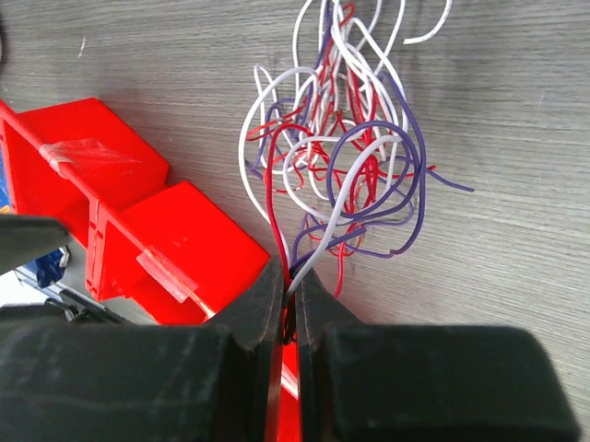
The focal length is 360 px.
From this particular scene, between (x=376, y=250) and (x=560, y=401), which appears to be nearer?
(x=560, y=401)

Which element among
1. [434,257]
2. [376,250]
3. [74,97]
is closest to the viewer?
[434,257]

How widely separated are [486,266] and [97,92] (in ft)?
1.140

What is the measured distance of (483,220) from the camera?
0.197 m

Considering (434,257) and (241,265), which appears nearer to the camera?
(434,257)

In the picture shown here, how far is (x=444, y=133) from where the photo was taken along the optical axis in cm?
18.7

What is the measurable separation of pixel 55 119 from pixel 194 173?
11.5 centimetres

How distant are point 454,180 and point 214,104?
0.171 m

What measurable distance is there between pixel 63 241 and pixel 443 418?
0.213 m

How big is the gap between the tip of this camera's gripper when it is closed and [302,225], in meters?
0.120

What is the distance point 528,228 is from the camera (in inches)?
7.34

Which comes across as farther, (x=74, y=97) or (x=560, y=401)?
(x=74, y=97)

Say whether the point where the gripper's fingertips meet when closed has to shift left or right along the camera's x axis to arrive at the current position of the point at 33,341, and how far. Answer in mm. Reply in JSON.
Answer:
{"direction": "left", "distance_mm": 22}

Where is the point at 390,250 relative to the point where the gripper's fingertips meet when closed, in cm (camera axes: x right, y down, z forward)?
(6.5, 0.2, 8.8)

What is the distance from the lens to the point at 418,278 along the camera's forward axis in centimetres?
23.7

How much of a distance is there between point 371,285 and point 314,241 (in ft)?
0.170

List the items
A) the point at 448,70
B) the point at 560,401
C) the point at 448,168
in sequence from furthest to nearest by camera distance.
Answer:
the point at 448,168, the point at 448,70, the point at 560,401

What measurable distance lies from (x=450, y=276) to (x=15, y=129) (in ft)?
1.135

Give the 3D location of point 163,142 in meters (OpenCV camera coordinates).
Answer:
(-0.114, -0.068, 0.310)

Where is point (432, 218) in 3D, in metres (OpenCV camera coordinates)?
(0.080, -0.001, 0.213)

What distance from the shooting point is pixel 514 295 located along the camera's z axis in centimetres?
20.7

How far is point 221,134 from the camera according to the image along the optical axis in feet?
0.886

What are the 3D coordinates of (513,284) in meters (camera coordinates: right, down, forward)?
(0.124, 0.036, 0.204)

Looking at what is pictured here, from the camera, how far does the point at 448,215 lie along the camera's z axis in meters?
0.206

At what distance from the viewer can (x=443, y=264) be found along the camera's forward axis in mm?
222

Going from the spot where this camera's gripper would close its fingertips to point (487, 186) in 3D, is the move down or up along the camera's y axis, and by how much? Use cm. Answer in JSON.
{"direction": "up", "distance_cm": 3.6}

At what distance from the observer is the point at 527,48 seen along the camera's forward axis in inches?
6.05
